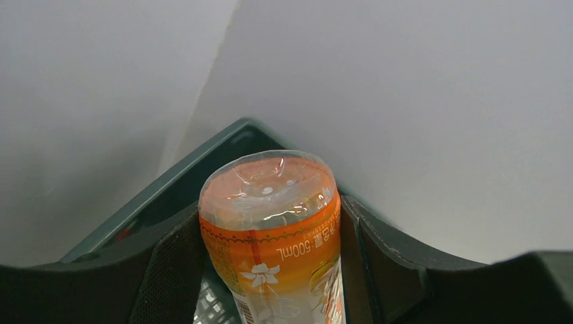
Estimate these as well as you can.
Are my fingertips within 79 mm of the bottle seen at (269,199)? (Y/N)
Y.
How far do the arm's fingertips sit from the label? (in millimetres)
45 mm.
